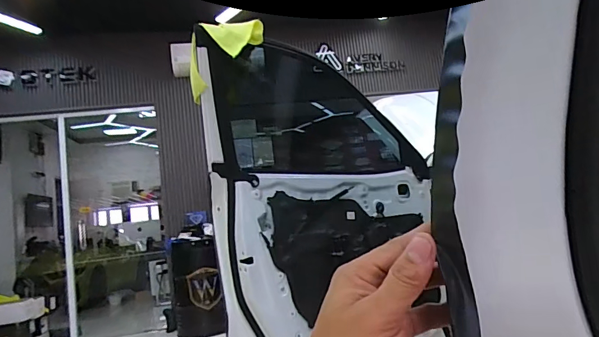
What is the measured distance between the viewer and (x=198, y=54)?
1407 millimetres

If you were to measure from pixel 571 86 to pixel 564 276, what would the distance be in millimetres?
121

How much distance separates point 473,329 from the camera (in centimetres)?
26.5

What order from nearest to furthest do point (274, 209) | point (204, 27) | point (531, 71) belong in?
1. point (531, 71)
2. point (204, 27)
3. point (274, 209)

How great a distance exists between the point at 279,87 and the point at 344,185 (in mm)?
1170

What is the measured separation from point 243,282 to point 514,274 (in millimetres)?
1242

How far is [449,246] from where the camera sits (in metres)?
0.26

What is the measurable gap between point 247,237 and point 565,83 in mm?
1281

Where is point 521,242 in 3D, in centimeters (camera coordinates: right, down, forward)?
(14.2, 4.8, 27.1)

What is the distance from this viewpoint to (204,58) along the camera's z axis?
1.42 m

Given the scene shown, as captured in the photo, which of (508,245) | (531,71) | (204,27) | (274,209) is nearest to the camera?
(531,71)

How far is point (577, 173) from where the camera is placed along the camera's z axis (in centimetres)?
25.9

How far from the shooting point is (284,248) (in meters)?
1.50

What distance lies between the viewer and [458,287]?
26.2cm

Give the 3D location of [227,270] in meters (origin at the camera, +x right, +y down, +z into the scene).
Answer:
(-0.246, 0.350, 1.457)

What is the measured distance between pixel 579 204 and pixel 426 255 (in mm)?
102

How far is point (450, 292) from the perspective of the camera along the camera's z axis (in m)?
0.26

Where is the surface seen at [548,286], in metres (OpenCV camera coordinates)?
(0.162, 0.077, 0.277)

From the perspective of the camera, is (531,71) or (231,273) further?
(231,273)

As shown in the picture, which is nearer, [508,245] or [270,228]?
[508,245]

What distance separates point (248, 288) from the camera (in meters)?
1.43

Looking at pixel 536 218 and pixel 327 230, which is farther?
pixel 327 230

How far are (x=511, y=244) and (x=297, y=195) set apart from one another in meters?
1.33
